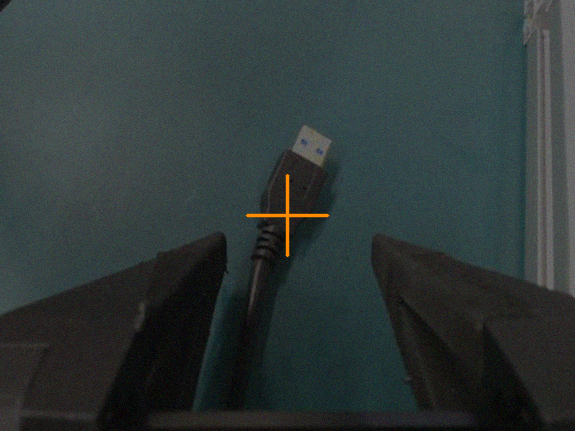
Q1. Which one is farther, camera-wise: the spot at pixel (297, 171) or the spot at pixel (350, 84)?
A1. spot at pixel (350, 84)

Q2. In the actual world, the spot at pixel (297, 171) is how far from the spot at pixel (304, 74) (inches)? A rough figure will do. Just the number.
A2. 2

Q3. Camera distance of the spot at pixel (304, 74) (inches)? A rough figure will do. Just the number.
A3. 9

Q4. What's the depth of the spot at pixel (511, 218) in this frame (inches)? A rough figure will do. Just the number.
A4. 8

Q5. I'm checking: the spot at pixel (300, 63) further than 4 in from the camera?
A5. yes

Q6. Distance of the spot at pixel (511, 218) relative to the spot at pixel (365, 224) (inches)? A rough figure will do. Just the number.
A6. 2

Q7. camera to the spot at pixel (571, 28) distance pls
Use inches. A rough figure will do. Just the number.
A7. 8

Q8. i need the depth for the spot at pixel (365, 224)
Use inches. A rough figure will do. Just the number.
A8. 8

